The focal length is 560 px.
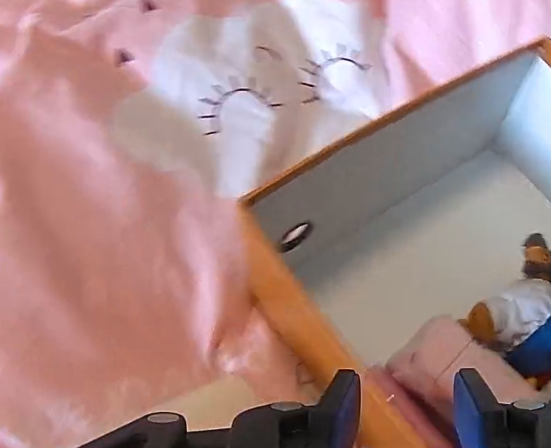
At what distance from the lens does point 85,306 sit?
0.293 meters

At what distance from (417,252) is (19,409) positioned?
10.10 inches

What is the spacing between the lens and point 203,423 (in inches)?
10.60

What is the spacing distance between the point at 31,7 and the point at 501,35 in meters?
0.394

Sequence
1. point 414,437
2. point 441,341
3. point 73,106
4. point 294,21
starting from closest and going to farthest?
point 414,437, point 441,341, point 73,106, point 294,21

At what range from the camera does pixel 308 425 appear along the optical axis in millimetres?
112

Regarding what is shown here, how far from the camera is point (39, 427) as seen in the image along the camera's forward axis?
0.250 meters

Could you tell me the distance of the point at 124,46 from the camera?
0.379m

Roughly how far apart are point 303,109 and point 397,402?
23.5 centimetres

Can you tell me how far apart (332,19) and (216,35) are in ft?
0.306

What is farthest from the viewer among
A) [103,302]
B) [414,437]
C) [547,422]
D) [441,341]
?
[103,302]

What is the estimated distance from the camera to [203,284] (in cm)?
32.6

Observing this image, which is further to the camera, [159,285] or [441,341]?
[159,285]

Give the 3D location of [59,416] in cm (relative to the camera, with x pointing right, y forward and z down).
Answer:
(-11.2, 25.5, 9.2)

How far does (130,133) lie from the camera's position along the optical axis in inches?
13.69

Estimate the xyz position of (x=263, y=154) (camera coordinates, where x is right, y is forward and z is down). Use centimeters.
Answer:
(-0.9, 37.0, -4.6)

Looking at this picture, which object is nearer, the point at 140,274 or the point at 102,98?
the point at 140,274

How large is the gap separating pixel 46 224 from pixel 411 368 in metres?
0.215

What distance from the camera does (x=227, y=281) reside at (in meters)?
0.329

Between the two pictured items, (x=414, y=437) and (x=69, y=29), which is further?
(x=69, y=29)

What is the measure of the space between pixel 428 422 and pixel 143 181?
0.213 meters

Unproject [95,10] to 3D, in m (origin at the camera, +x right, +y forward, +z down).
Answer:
(-0.155, 0.424, -0.172)

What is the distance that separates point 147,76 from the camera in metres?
0.376
